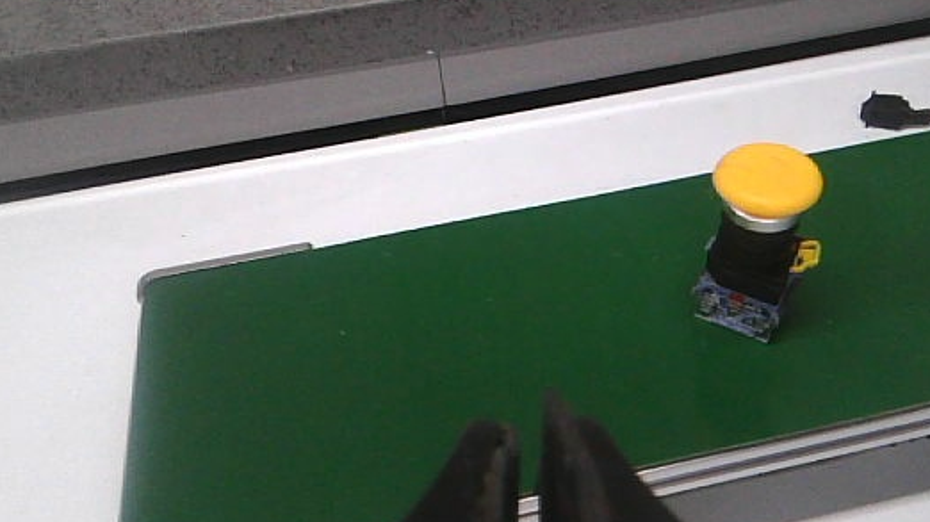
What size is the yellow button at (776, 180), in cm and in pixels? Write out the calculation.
Physical span: about 3.7 cm
Edge pixels: (713, 180), (822, 180)
Span in the image = 822 - 713 = 109 px
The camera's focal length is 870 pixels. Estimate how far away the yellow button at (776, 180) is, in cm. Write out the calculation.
Depth = focal length * physical span / span in the image = 870 * 3.7 / 109 = 29.5 cm
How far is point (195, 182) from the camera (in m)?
0.552
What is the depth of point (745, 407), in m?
0.335
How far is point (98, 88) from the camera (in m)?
0.509
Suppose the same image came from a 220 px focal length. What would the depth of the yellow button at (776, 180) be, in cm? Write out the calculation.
Depth = focal length * physical span / span in the image = 220 * 3.7 / 109 = 7.5 cm
